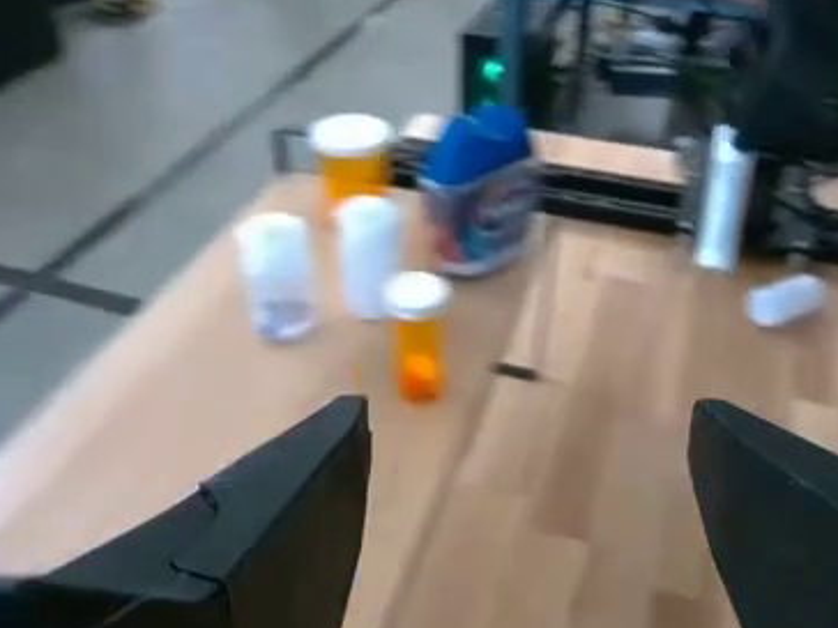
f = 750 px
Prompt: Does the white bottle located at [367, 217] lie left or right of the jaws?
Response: From what I can see, left.

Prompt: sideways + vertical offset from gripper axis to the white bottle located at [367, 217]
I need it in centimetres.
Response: To line the gripper up with the white bottle located at [367, 217] in its own frame, it should move 6.7 centimetres to the left and 3.3 centimetres down.

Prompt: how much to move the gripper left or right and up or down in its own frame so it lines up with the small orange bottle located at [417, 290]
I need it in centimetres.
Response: It's 3.7 centimetres to the left and 5.2 centimetres down in the gripper's frame.

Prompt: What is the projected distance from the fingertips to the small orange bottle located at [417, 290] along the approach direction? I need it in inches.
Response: About 8.6 inches along the axis.

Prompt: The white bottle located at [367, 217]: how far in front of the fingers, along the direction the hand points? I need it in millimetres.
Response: 278 millimetres ahead.

